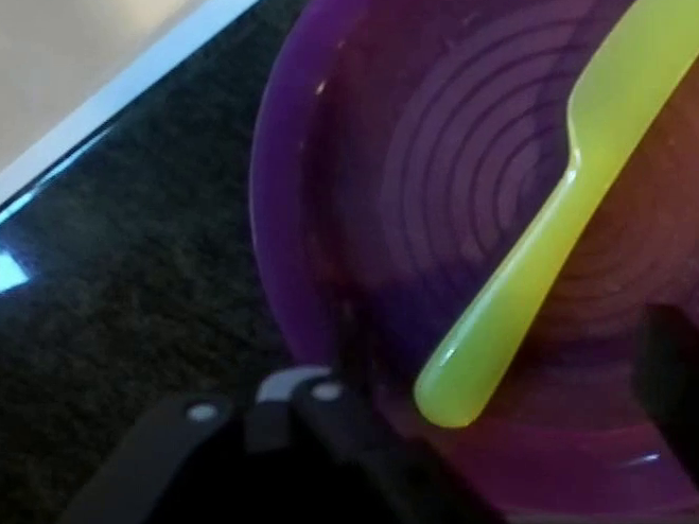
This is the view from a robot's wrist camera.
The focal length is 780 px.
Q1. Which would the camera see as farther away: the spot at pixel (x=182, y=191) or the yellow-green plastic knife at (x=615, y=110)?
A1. The spot at pixel (x=182, y=191)

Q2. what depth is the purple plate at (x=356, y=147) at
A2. 9.3 inches

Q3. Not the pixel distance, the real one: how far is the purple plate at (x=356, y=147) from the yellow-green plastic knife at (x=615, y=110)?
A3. 3.0 inches

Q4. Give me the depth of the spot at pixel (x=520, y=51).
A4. 8.7 inches

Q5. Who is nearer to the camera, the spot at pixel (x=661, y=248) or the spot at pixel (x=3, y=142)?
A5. The spot at pixel (x=661, y=248)

